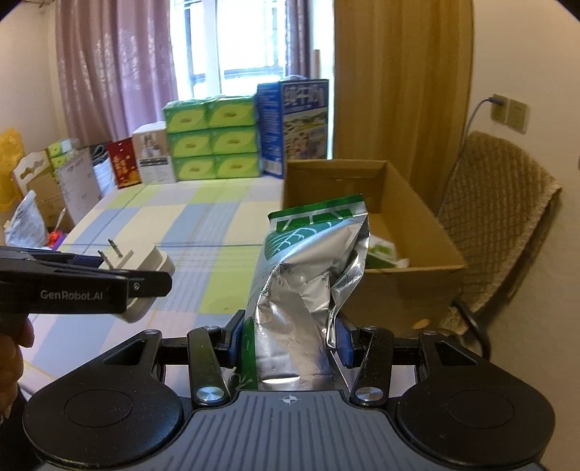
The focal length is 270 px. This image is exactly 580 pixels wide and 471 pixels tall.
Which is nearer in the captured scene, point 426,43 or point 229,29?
point 426,43

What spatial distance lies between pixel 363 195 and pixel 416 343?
0.52m

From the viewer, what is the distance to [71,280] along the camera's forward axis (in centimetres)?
9.7

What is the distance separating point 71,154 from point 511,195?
2.02 meters

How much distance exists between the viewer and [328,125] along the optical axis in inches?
31.70

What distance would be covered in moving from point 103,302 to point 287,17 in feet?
5.47

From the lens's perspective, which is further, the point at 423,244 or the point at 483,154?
the point at 483,154

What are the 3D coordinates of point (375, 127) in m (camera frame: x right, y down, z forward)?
(0.286, -0.407, 0.799)

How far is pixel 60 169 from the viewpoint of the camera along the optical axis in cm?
96.2

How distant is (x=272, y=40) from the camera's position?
1.39m

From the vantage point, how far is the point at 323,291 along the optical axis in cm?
12.8

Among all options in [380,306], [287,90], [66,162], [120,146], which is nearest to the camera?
[380,306]

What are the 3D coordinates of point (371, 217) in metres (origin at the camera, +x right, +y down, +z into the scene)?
(0.185, -0.073, 0.582)

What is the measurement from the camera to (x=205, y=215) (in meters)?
0.62

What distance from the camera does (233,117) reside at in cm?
65.5

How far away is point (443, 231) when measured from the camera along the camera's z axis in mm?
312

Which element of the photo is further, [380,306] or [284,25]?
[284,25]

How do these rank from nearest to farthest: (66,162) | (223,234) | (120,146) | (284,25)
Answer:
(223,234) → (120,146) → (66,162) → (284,25)

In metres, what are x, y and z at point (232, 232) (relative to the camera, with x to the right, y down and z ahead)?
(-0.117, -0.038, 0.565)

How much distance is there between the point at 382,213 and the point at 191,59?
165.5 cm

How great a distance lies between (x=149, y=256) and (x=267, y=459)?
0.18m

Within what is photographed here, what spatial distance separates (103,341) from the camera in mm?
341

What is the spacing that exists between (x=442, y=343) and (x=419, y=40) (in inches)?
37.32
